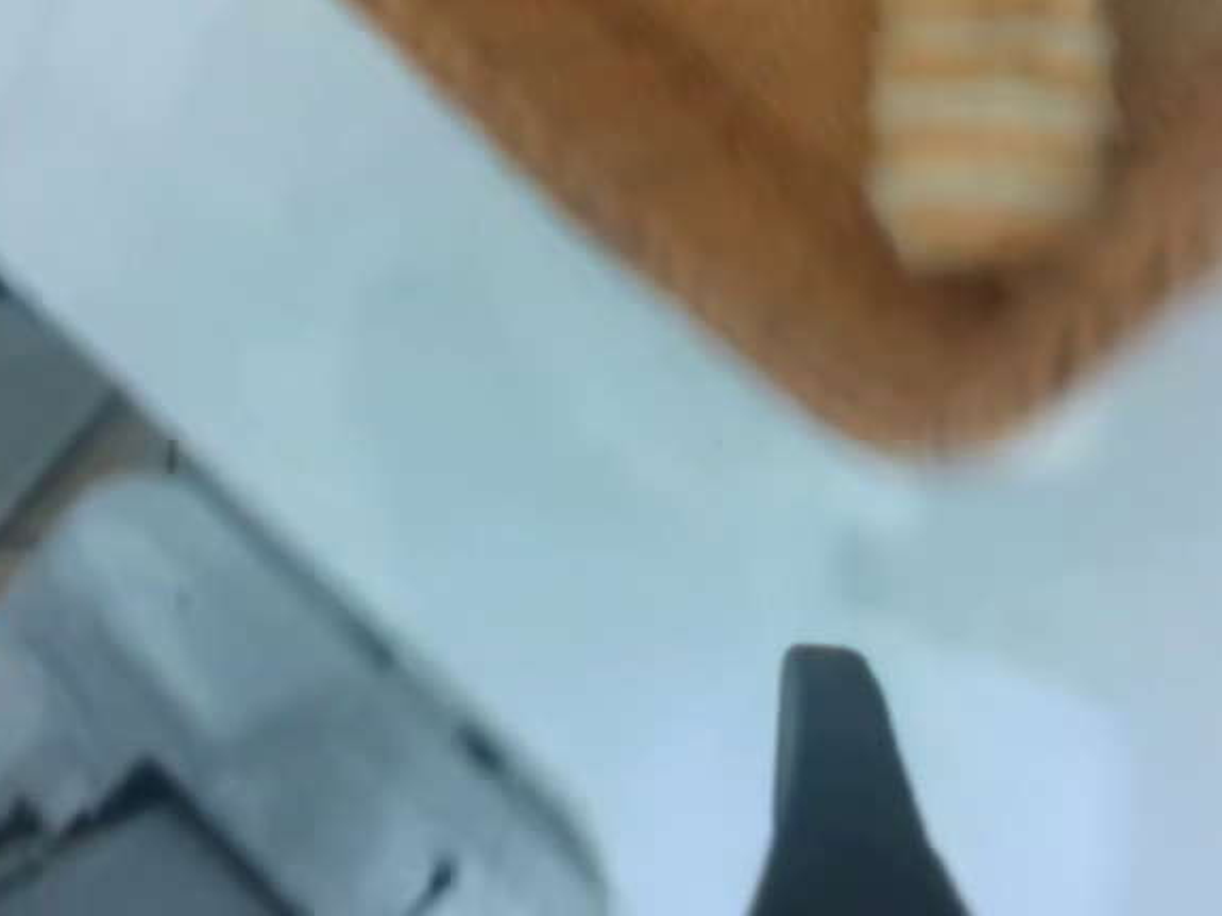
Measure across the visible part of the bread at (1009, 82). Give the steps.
Actual size ~ 5.7 cm
Edge pixels: (872, 77), (1112, 87)
Size in the image = sqrt((1112 - 872)**2 + (87 - 77)**2) = 240 px
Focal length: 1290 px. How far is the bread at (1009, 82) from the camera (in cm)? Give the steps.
Depth = focal length * actual size / size in the image = 1290 * 5.7 / 240 = 30.6 cm
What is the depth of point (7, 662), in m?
0.802
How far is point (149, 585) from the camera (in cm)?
77.6
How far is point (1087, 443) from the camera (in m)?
0.376
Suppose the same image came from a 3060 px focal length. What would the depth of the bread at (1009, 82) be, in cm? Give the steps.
Depth = focal length * actual size / size in the image = 3060 * 5.7 / 240 = 72.7 cm
